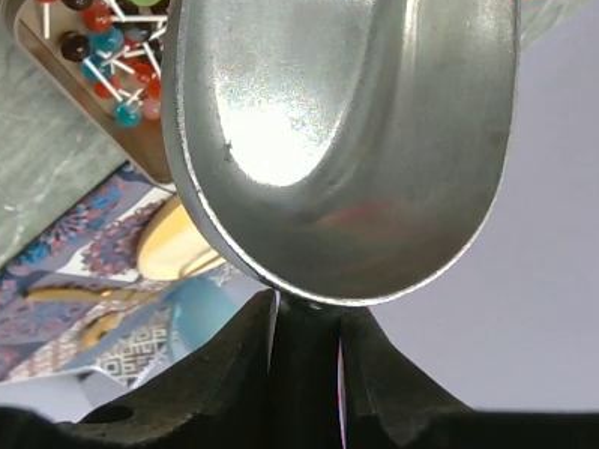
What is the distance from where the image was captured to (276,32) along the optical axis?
13.3cm

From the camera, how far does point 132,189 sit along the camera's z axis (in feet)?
1.524

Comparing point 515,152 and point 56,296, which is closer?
point 56,296

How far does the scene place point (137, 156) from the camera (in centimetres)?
35.1

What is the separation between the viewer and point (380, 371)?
91 mm

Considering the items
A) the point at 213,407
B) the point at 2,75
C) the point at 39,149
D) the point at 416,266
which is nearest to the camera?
the point at 213,407

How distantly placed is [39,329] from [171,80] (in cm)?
54.9

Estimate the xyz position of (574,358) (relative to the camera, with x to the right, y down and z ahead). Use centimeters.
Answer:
(32.1, 15.6, 66.9)

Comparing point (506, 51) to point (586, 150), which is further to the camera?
point (586, 150)

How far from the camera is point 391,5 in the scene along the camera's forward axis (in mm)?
144

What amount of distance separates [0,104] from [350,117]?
24.5 cm

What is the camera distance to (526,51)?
2.445 feet

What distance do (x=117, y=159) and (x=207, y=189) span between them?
12.77 inches

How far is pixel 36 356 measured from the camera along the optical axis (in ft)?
2.109

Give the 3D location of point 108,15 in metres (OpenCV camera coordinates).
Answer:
(-0.094, -0.103, 0.295)

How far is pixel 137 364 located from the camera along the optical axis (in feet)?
2.708

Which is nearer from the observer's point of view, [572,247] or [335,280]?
[335,280]

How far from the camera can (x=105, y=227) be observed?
1.613 ft

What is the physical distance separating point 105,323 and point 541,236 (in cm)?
52.1

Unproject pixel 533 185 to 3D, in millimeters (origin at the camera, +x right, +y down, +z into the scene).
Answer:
(292, -49, 720)

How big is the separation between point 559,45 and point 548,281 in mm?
301

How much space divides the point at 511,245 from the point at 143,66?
0.528m

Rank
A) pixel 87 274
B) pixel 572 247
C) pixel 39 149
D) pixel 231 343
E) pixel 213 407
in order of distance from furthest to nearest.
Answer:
pixel 572 247 > pixel 87 274 > pixel 39 149 > pixel 231 343 > pixel 213 407
